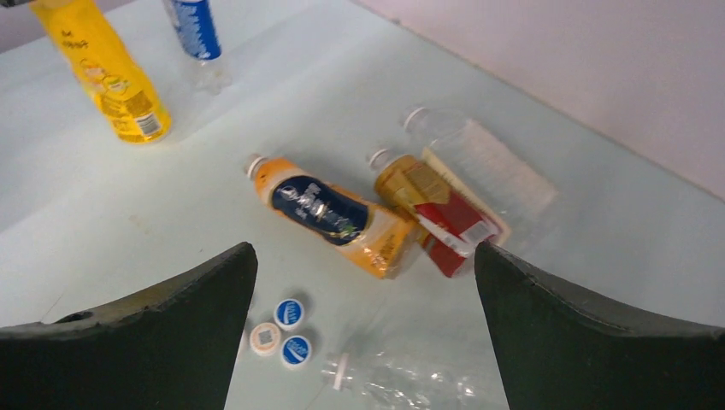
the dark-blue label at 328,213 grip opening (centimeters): 4.9
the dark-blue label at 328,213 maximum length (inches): 4.0
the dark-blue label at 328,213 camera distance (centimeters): 38.3
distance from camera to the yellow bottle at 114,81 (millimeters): 385
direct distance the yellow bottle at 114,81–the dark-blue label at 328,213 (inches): 10.5
